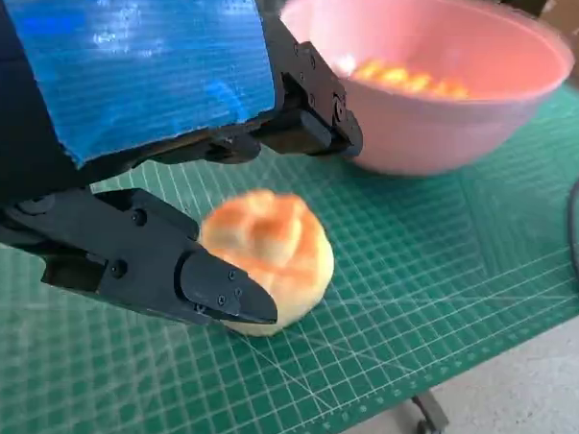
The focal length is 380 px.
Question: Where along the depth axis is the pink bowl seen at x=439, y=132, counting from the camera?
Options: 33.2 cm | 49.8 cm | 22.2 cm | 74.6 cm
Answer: 22.2 cm

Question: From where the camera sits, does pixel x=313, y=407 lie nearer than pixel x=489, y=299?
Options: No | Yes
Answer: Yes

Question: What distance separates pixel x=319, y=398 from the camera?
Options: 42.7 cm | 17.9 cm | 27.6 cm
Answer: 17.9 cm

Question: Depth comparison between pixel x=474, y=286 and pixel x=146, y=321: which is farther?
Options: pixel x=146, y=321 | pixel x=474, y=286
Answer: pixel x=474, y=286

